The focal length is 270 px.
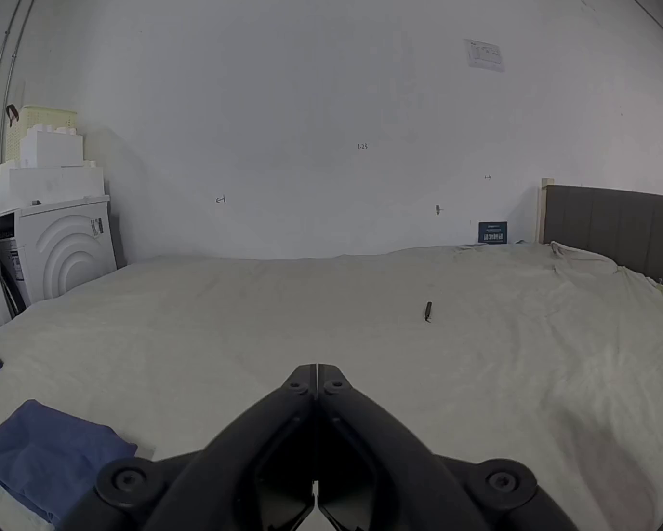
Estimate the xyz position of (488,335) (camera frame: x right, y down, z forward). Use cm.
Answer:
(30.8, 14.1, 47.2)

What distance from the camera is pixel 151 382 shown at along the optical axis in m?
0.351

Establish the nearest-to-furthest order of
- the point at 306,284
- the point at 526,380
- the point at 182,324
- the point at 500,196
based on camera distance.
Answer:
the point at 526,380
the point at 182,324
the point at 306,284
the point at 500,196

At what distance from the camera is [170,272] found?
0.912 m

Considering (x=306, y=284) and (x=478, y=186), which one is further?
(x=478, y=186)

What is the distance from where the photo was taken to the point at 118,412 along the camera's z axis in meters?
0.276

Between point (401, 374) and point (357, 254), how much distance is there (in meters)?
0.841

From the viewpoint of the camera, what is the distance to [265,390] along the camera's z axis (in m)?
0.368

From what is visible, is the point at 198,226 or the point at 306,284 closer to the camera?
the point at 306,284

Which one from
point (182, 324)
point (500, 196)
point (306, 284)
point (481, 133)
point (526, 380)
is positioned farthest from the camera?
point (500, 196)

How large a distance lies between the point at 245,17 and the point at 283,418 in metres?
1.517

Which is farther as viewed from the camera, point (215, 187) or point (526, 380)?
point (215, 187)

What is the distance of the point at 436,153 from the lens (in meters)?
1.097

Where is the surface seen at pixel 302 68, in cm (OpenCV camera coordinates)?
(-11.6, -85.9, 98.6)

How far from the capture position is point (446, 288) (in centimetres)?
71.4

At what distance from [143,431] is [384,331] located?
17.64 inches

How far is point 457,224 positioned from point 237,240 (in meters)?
1.016

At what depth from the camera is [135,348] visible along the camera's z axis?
0.427m

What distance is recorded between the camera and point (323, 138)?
107.9 cm

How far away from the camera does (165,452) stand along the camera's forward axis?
0.781 ft

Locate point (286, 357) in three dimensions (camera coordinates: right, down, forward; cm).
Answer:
(-7.6, 15.9, 44.9)

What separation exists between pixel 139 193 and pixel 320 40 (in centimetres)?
115.2

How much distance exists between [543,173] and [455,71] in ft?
2.271
